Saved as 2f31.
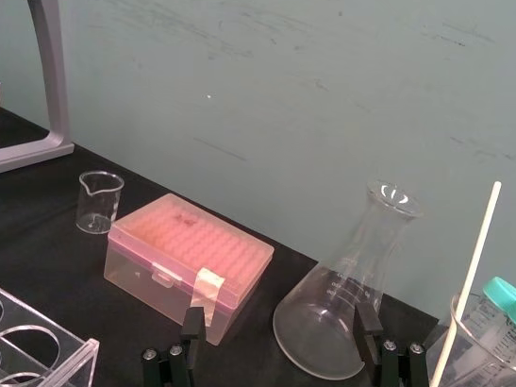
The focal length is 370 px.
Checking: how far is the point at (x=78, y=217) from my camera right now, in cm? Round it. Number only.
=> 35
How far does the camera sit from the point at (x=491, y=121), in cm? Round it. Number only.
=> 55
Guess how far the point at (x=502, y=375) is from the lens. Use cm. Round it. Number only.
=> 25
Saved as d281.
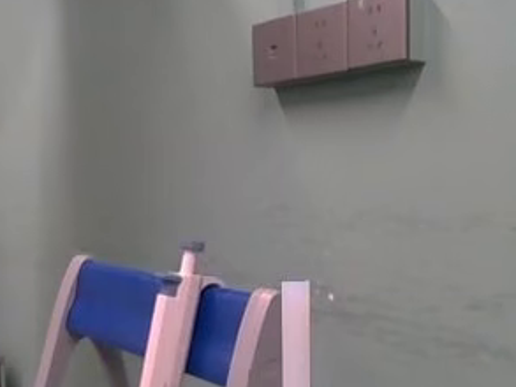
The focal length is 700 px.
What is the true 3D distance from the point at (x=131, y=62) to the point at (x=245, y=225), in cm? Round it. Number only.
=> 42
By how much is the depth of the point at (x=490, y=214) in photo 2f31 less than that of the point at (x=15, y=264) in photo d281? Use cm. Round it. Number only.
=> 139
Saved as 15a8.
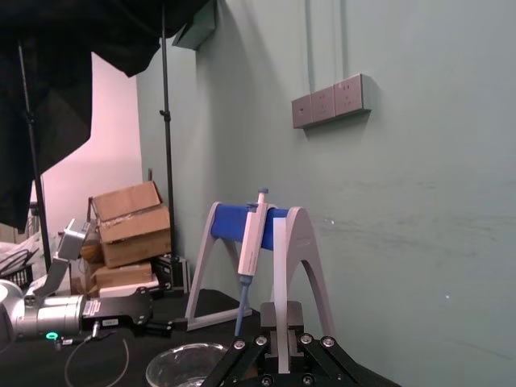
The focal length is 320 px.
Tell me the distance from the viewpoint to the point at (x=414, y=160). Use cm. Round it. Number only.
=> 70
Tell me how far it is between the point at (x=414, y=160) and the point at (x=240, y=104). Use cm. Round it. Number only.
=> 77
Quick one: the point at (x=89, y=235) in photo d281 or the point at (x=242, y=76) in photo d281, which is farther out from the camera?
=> point at (x=89, y=235) in photo d281
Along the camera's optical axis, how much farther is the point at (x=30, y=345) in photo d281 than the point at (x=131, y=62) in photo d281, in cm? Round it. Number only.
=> 36
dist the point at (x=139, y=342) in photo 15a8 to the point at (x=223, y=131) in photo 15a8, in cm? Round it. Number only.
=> 97
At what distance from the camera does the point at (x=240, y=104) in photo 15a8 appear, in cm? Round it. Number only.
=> 127
